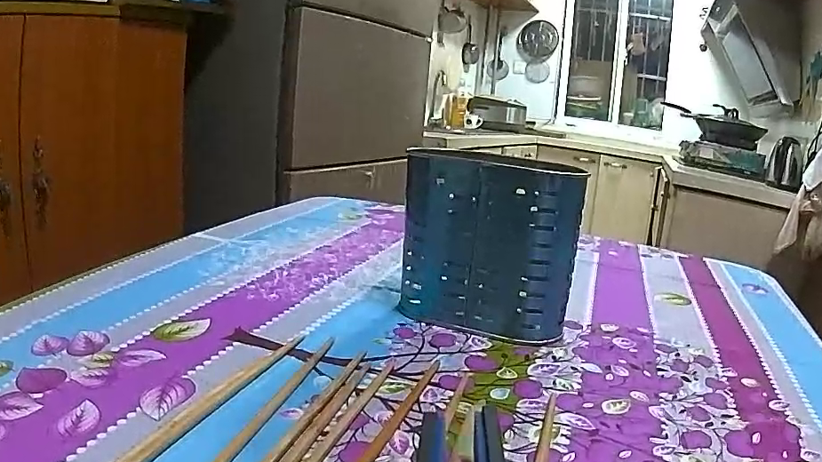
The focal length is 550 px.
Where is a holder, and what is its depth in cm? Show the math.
Pixel: (490, 252)
Opposite edges: (472, 333), (500, 155)
Apparent size = √((500 - 472)² + (333 - 155)²) = 180 px
Physical size ≈ 14.5 cm
Distance = focal length · physical size / apparent size = 550 · 14.5 / 180 = 44.3 cm
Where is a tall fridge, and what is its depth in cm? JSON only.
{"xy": [305, 4], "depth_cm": 95.3}
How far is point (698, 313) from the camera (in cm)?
54.6
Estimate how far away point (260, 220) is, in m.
0.757
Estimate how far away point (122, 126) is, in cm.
89.0
